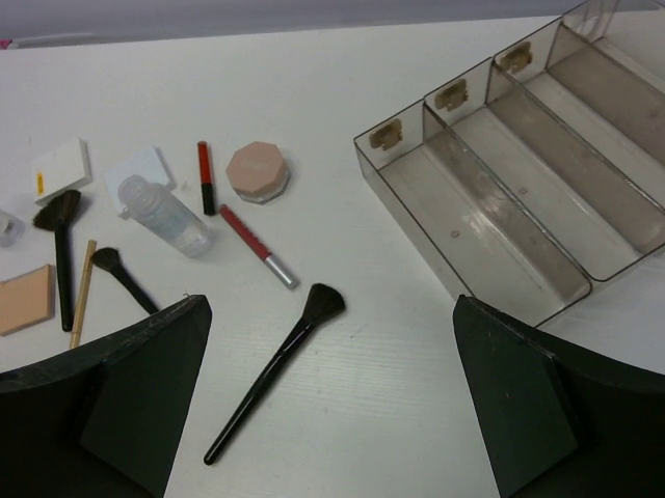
Input: Which of the image's two halves, right or left, should you print if you want the white bottle at pixel [153, 206] out of the print?
A: right B: left
Output: A
Input: Judging by the camera image, is 'the gripper is not to the left of the white bottle at pixel [153, 206]' true or false?
A: false B: true
Output: B
